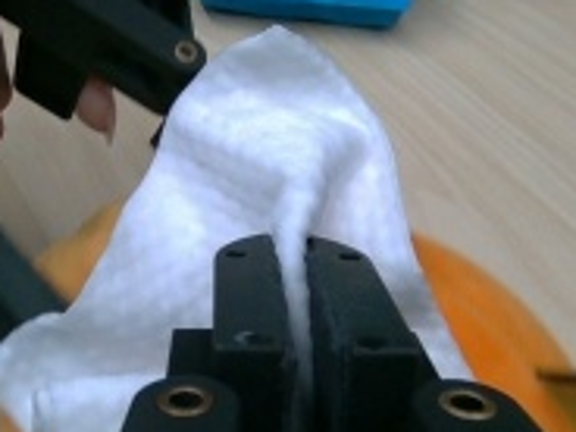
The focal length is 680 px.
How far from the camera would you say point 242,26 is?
0.36 metres

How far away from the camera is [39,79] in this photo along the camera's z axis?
6.81 inches

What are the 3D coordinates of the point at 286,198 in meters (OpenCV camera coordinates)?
(-0.001, -0.003, 0.127)

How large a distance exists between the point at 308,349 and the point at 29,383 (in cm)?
4.3

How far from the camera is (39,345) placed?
0.327 feet

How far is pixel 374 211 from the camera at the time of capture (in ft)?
0.47

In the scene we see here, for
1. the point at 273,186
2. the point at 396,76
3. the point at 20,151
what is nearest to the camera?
the point at 273,186

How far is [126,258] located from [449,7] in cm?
31.3

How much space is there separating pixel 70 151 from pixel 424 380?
24.3 cm

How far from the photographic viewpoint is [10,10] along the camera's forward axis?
14.8 centimetres

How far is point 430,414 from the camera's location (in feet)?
0.22

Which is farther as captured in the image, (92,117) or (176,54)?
(92,117)

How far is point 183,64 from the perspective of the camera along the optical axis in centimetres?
14.3

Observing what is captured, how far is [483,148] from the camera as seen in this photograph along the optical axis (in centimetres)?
31.1

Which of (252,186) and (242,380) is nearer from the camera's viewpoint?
(242,380)

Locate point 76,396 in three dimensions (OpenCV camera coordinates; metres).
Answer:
(-0.031, 0.027, 0.097)

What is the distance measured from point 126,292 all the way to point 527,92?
10.78 inches

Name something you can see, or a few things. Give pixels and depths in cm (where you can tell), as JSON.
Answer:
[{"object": "white wipe", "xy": [261, 148], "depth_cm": 13.4}, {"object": "pumpkin", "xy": [502, 320]}]
